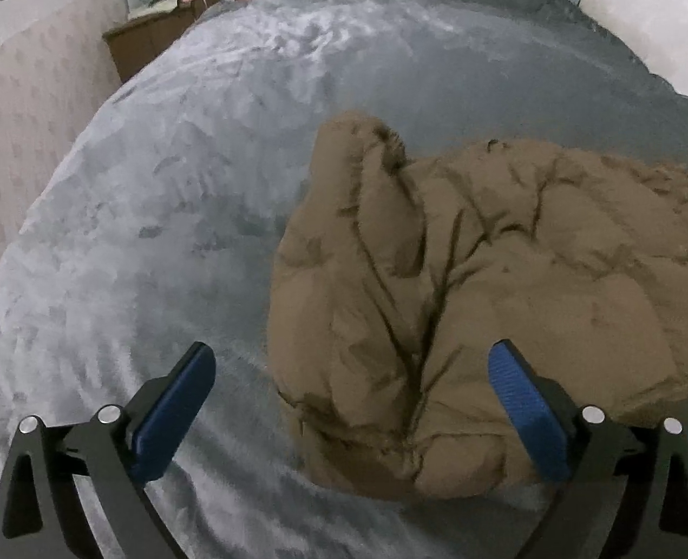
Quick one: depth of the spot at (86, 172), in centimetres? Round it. Estimated at 39 cm.
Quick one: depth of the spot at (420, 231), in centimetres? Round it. Estimated at 17 cm.
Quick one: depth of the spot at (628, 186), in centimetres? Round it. Estimated at 19 cm.
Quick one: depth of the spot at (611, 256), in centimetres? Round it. Estimated at 16 cm.
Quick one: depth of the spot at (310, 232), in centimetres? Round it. Estimated at 16 cm.
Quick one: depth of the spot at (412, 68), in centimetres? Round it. Estimated at 60 cm.
